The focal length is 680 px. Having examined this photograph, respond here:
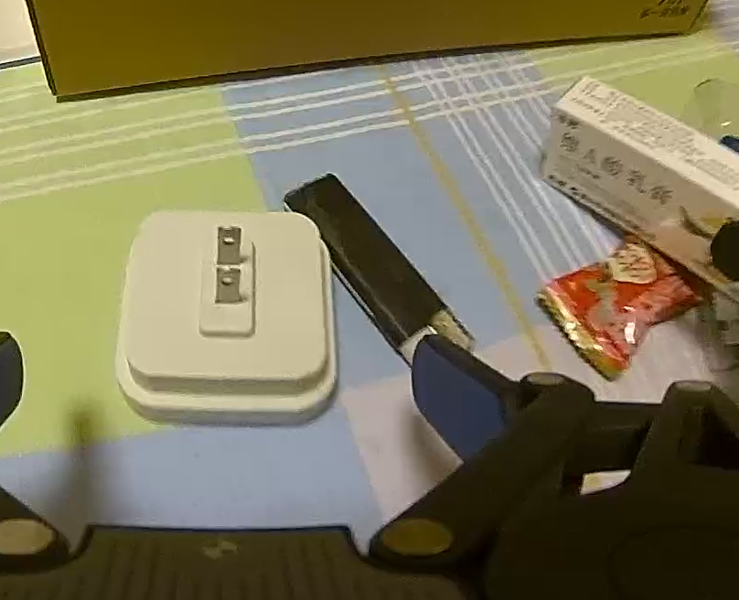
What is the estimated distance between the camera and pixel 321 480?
20.2 centimetres

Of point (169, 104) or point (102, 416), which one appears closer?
point (102, 416)

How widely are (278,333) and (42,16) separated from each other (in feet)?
0.462

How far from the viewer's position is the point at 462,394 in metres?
0.129

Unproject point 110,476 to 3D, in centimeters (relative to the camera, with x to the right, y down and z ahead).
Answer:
(-7.4, 5.5, 18.9)

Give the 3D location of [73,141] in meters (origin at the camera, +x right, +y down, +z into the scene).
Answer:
(-0.114, -0.060, 0.241)

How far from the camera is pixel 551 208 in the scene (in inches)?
10.50

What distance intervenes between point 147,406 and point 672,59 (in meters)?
0.311

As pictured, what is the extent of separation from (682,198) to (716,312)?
47 millimetres

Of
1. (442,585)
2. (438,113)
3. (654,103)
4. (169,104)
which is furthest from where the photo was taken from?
(654,103)

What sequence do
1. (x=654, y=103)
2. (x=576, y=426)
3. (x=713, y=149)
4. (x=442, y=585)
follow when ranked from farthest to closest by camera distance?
(x=654, y=103)
(x=713, y=149)
(x=576, y=426)
(x=442, y=585)

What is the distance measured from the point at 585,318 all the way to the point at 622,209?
0.156 feet

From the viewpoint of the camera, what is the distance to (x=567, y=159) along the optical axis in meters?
0.254

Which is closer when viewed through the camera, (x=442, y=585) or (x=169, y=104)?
(x=442, y=585)

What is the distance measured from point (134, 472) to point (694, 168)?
0.208 metres

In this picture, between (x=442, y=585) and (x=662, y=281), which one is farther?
(x=662, y=281)

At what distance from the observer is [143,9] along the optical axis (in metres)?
0.219

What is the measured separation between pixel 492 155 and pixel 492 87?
0.132 feet

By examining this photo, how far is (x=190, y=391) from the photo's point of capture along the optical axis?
18.7 centimetres

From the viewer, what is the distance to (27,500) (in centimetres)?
18.0

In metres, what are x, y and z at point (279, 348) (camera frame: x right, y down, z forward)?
(-0.025, 0.013, 0.188)

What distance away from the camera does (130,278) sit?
0.622ft

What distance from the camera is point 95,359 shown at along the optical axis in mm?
204
